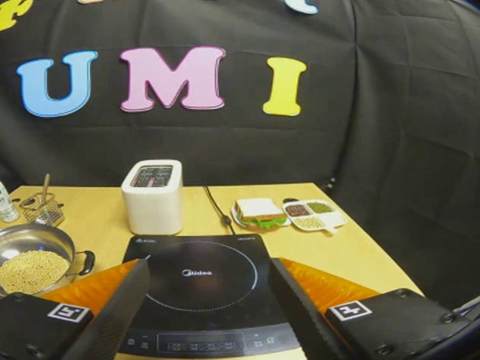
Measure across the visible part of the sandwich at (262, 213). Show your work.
Physical size ≈ 11.8 cm
Edges: (237, 213), (285, 213)
Size in the image = 285 − 237 = 48 px
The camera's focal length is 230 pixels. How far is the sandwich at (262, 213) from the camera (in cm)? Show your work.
Depth = focal length × physical size / size in the image = 230 × 11.8 / 48 = 56.5 cm
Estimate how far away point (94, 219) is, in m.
0.615
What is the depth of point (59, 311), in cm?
6.1
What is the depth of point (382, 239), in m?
0.732
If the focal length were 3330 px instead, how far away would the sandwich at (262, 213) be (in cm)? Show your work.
Depth = focal length × physical size / size in the image = 3330 × 11.8 / 48 = 818.6 cm
